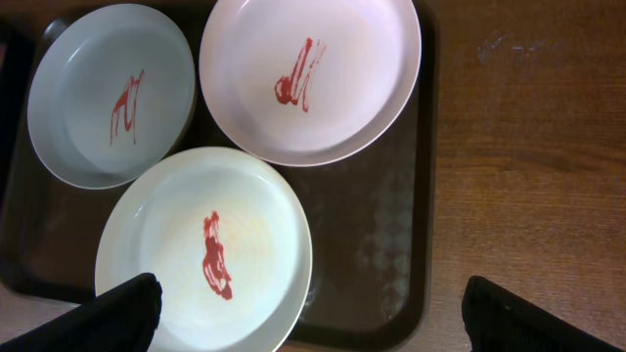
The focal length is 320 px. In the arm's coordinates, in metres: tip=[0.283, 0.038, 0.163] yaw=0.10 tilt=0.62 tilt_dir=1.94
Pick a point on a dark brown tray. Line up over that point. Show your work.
Dark brown tray: at (366, 195)
Going straight down, the gripper lands at: (348, 252)
Gap right in the picture ≈ 0.015 m
Gap up in the picture ≈ 0.047 m
Picture right, in the arm's axes = (cos(yaw), sin(yaw)) = (cos(0.10), sin(0.10)) = (0.995, 0.100)
Picture up, in the arm's axes = (-sin(yaw), cos(yaw)) = (-0.100, 0.995)
Move = gap right × picture right + gap up × picture up = 0.015 × (0.995, 0.100) + 0.047 × (-0.100, 0.995) = (0.010, 0.048) m
New position = tip + move = (0.283, 0.038) + (0.010, 0.048) = (0.293, 0.086) m
Distance to move = √(0.010² + 0.048²) = 0.049 m
Lined up to begin with (within 0.02 m)? 0.049 ≥ 0.02, so no
